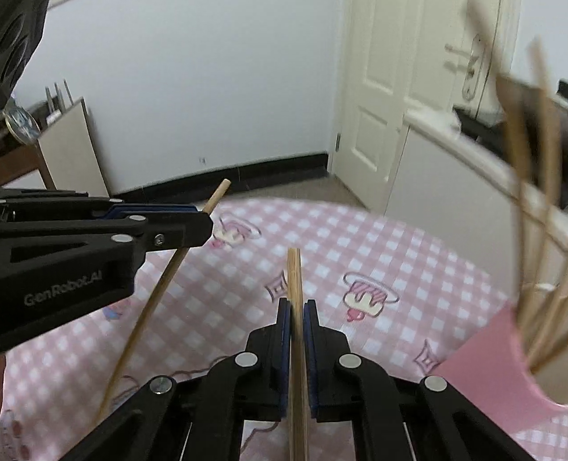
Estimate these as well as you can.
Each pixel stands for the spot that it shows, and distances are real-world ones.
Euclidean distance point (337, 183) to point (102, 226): 66.6 inches
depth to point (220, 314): 8.6 inches
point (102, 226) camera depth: 3.1 inches
